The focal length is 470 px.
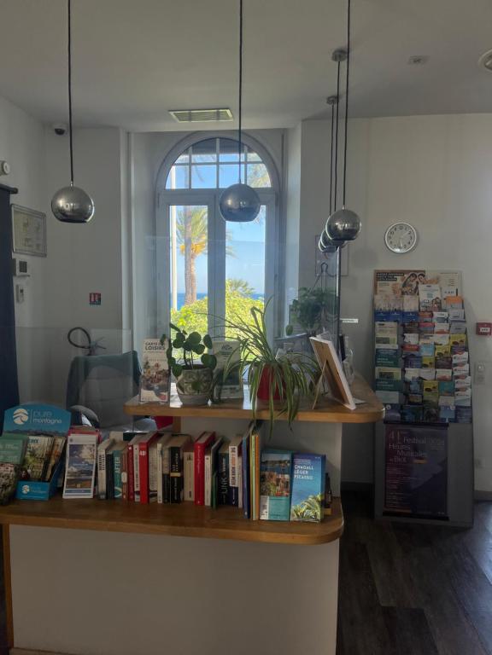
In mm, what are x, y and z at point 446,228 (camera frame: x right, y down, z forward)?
(1531, -761, 3570)

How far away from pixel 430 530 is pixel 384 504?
12.5 inches

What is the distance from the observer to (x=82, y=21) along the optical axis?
92.9 inches

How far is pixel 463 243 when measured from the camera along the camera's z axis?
3561mm

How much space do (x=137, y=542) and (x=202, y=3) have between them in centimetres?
243

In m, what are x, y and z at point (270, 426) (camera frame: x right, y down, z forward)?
(0.09, 0.37, 1.77)

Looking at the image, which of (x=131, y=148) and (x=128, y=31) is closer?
(x=128, y=31)

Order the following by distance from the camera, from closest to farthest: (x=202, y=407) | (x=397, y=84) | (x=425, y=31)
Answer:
(x=202, y=407)
(x=425, y=31)
(x=397, y=84)

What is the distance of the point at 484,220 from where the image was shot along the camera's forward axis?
11.6 feet

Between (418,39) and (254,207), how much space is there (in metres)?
1.36

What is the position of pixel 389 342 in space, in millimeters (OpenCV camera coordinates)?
(1084, 113, 3518)

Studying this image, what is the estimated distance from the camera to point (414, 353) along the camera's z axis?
3496 millimetres

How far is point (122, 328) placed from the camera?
13.3 feet

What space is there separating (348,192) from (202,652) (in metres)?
3.11

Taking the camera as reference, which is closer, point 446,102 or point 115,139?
point 446,102

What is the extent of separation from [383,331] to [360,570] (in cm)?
166

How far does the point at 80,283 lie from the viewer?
4.05 m

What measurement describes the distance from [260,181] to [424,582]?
11.6ft

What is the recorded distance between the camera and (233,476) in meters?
1.75

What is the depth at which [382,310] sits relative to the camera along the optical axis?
356 cm

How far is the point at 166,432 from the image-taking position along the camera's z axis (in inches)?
77.9

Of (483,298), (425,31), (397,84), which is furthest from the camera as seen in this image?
(483,298)
